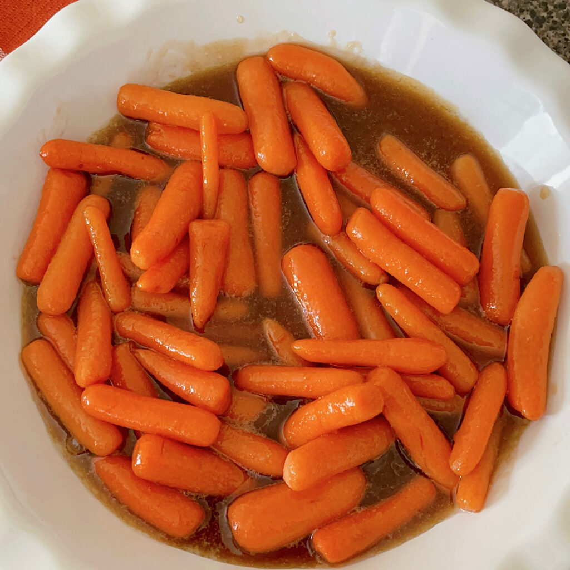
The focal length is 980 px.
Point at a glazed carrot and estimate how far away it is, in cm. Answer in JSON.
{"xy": [532, 342], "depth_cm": 38.0}
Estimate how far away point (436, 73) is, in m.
0.41
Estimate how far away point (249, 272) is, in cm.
38.9
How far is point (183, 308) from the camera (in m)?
0.39
